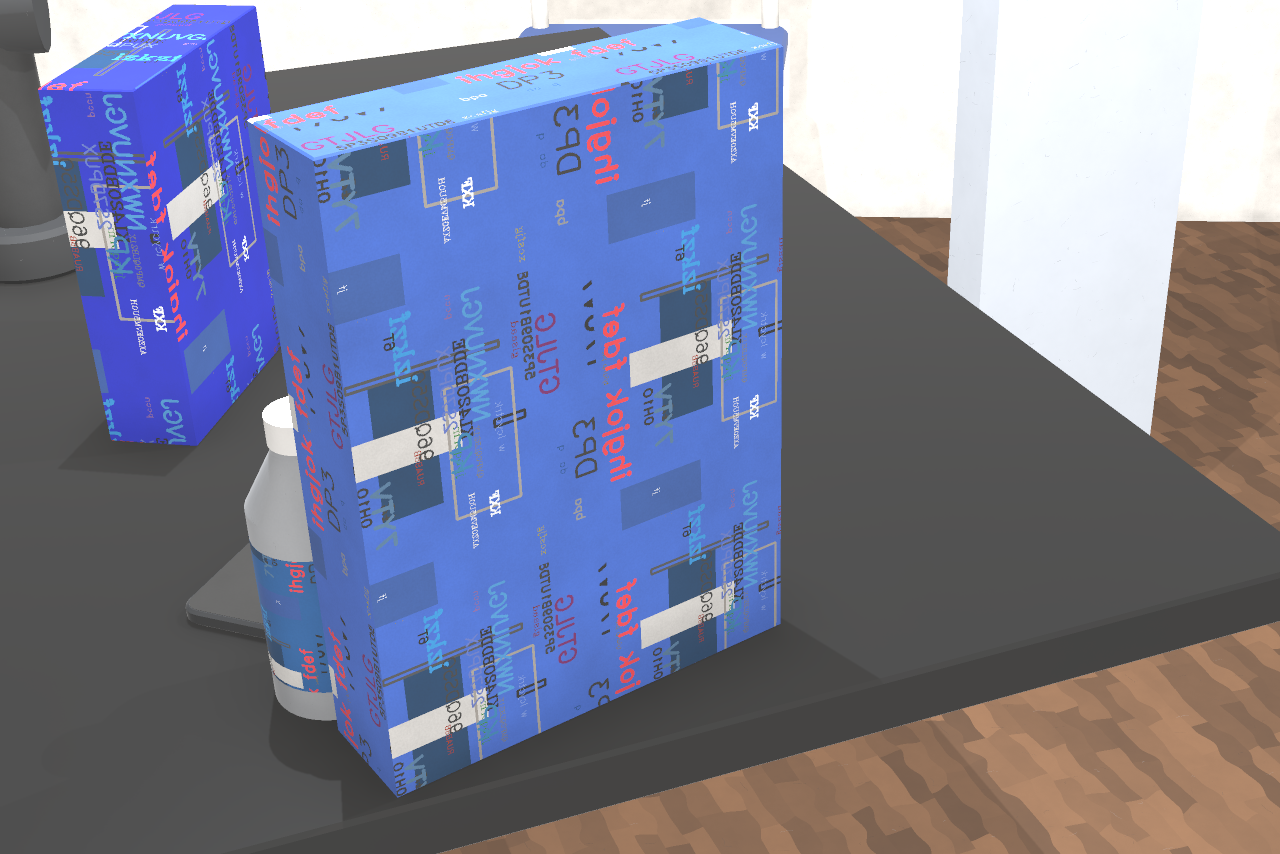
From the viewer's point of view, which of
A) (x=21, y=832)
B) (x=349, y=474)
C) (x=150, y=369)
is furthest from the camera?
(x=150, y=369)

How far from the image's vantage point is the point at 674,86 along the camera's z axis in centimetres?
64.0

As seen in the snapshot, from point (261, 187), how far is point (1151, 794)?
1.46 meters

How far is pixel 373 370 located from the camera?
61.1 cm

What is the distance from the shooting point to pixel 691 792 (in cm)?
184.1

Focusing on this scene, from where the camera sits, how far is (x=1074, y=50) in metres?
1.89

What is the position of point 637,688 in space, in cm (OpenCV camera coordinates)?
(-0.1, 11.5, 75.4)

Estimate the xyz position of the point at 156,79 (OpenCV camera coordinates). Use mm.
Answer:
(-252, -181, 890)

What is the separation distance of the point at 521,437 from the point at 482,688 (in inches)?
4.39

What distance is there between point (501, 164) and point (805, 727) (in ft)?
0.96

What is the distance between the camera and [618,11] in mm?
3144

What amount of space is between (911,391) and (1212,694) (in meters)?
1.13

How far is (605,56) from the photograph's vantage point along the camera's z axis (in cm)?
65.7

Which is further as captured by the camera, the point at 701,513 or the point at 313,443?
the point at 701,513

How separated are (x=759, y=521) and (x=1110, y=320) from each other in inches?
56.27

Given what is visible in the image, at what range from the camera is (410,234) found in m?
0.60

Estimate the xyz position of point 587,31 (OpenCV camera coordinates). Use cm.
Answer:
(-5.2, -39.0, 168.7)

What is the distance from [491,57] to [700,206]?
100.0cm

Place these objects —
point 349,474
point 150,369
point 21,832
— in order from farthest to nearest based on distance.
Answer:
point 150,369
point 21,832
point 349,474

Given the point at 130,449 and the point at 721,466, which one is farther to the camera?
the point at 130,449

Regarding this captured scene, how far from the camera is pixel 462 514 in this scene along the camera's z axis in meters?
0.66

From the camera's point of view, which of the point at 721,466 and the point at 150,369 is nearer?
the point at 721,466

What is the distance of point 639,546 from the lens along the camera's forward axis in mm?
721
